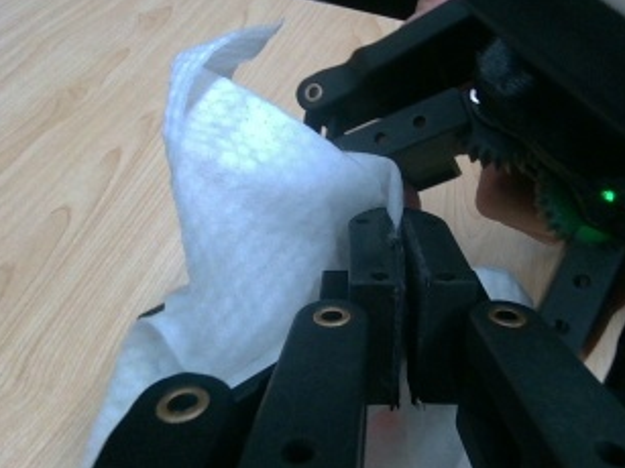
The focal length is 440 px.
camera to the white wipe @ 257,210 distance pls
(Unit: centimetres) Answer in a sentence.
Measured from the camera, the white wipe @ 257,210 is 10.4 centimetres away.
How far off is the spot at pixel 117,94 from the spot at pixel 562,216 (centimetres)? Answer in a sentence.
The straight-line distance between the spot at pixel 562,216 and the spot at pixel 117,94 is 30.8 centimetres.
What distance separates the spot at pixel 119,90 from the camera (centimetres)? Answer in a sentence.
From the viewpoint of this photo, the spot at pixel 119,90 is 31.8 centimetres away.
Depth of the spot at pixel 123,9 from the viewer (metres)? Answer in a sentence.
The spot at pixel 123,9 sits 0.379 metres from the camera.
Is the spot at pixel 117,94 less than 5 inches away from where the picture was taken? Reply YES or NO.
NO
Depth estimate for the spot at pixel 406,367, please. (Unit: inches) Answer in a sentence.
The spot at pixel 406,367 is at a depth of 3.2 inches.
